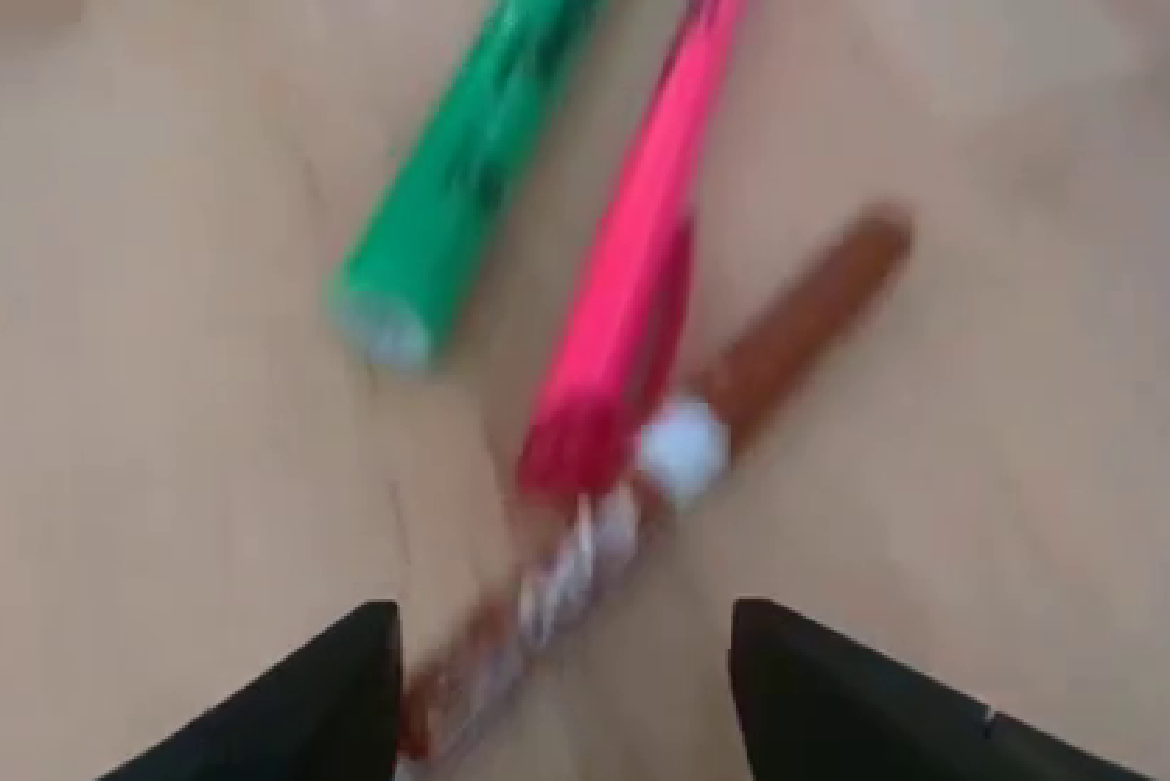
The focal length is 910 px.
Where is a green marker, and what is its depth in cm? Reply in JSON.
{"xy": [471, 158], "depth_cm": 13.9}
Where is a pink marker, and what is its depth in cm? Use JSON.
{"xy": [639, 244], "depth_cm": 12.8}
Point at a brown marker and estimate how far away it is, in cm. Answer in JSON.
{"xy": [667, 466], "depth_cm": 12.1}
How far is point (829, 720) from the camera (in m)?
0.081
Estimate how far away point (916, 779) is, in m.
0.068
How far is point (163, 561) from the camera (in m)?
0.129
